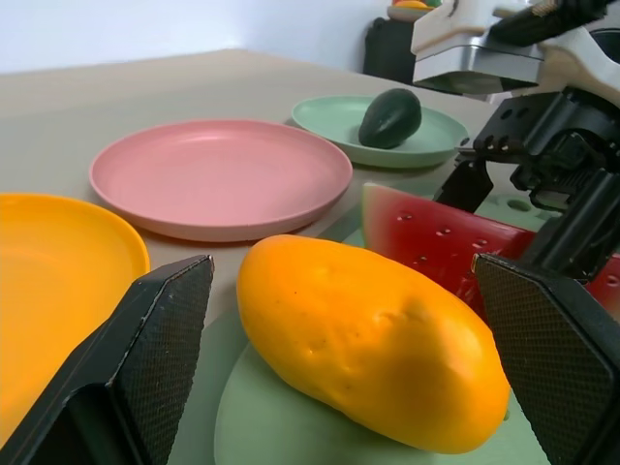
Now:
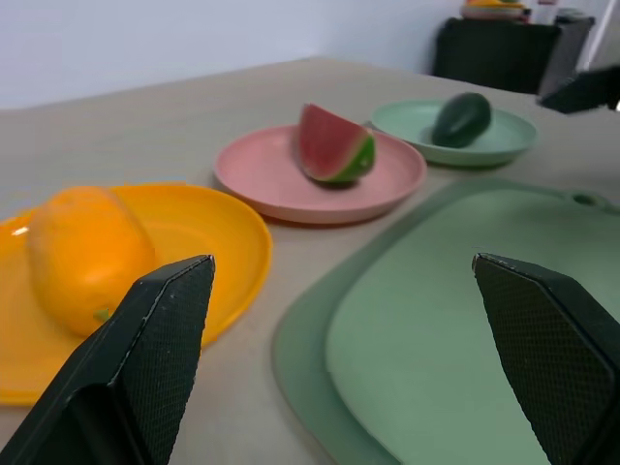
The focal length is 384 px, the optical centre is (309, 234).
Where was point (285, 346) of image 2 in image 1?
hidden
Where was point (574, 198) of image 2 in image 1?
[508, 203]
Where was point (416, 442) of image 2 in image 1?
out of view
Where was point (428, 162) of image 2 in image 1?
[354, 164]
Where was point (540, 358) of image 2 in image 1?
on the gripper
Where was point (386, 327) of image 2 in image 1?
hidden
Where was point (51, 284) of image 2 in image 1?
out of view
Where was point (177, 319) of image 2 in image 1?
on the gripper
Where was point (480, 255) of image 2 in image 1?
on the gripper
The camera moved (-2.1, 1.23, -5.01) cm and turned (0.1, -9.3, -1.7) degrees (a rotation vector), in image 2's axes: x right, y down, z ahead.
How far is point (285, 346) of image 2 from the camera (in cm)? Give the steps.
Same point in image 1: hidden, so can't triangulate
Depth ≈ 19.5 cm
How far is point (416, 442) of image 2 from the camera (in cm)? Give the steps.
Same point in image 1: out of view, so can't triangulate
Depth ≈ 15.2 cm
